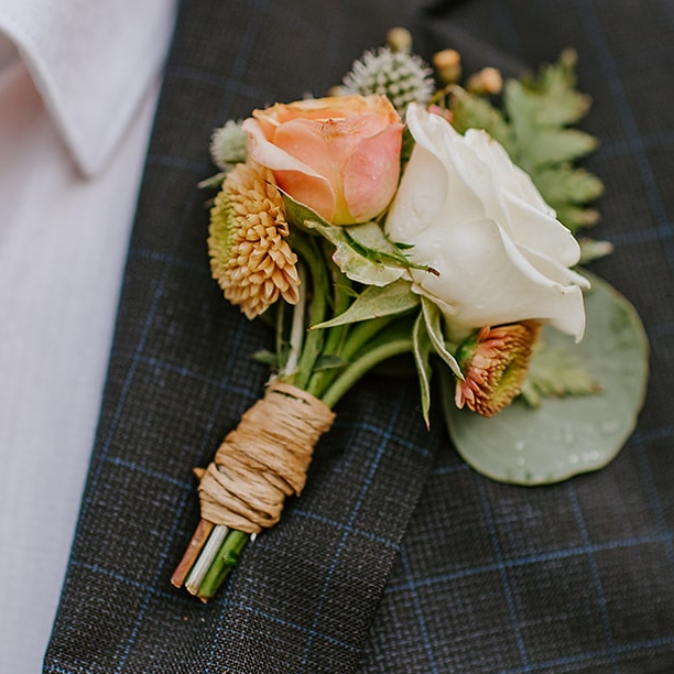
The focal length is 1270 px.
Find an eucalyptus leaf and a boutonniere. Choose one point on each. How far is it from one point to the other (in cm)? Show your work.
Eucalyptus leaf: at (572, 416), depth ≈ 27.5 cm
Boutonniere: at (416, 282), depth ≈ 23.2 cm
Offset across the image ≈ 4.3 cm
Depth offset = 27.5 - 23.2 = 4.3 cm
Straight-line distance = sqrt(offset across the image^2 + depth offset^2) = sqrt(4.3^2 + 4.3^2) = 6.1 cm
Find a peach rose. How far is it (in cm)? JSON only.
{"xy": [330, 154], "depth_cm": 23.2}
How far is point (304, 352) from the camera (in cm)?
25.2
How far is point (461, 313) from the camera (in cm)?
23.6
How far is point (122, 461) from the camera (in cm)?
25.4
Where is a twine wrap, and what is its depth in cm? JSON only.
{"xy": [263, 458], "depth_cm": 24.7}
